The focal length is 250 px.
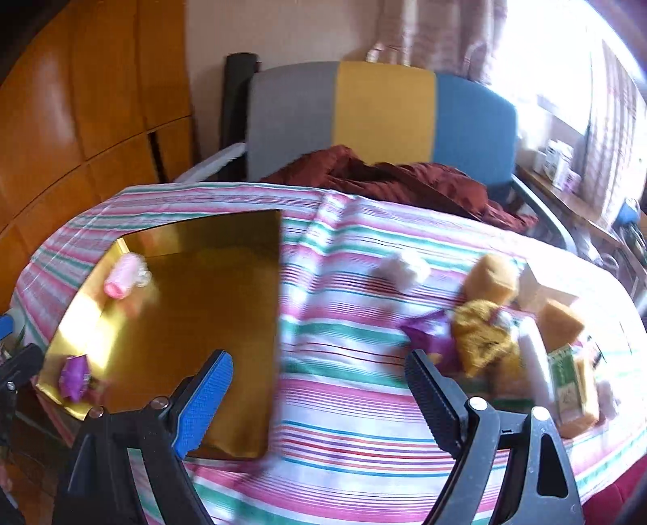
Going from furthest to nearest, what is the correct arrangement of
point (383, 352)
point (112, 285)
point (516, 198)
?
point (516, 198)
point (112, 285)
point (383, 352)

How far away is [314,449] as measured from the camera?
156mm

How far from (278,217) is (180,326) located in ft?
0.583

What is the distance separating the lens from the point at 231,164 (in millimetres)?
986

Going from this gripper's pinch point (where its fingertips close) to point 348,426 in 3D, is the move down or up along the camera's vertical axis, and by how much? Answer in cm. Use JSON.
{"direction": "down", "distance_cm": 7.5}

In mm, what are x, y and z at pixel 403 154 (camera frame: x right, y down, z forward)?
(319, -480, 801)

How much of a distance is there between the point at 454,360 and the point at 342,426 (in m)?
0.113

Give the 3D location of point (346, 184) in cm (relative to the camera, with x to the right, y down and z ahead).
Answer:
(6.4, -22.0, 52.8)

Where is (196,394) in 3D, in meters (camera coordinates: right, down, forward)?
(-0.045, 0.041, 0.077)

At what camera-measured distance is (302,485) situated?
135 millimetres

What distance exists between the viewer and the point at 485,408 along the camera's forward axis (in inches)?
2.43

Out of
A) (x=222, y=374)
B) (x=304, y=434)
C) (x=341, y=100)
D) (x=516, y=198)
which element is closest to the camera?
(x=222, y=374)

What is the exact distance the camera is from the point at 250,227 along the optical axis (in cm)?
31.8

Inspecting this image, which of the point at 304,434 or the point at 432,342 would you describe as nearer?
the point at 304,434

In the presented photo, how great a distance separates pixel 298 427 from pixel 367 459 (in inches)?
2.33

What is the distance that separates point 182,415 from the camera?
6.4 cm

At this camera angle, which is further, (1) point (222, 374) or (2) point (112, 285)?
(2) point (112, 285)

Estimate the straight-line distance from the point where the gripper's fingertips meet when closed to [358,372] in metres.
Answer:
0.092

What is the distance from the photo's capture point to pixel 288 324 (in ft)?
0.819

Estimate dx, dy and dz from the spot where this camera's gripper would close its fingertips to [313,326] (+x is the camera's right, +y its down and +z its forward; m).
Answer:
(-0.005, 0.007, 0.115)

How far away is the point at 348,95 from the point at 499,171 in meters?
0.657

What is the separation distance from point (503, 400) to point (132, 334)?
0.404 m

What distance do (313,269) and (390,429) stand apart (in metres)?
0.207

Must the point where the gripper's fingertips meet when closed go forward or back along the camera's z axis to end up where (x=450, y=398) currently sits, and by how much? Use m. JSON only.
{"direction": "back", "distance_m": 0.058}

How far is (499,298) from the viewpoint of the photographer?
21.2 cm

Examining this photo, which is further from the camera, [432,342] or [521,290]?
[521,290]

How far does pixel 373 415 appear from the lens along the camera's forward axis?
175mm
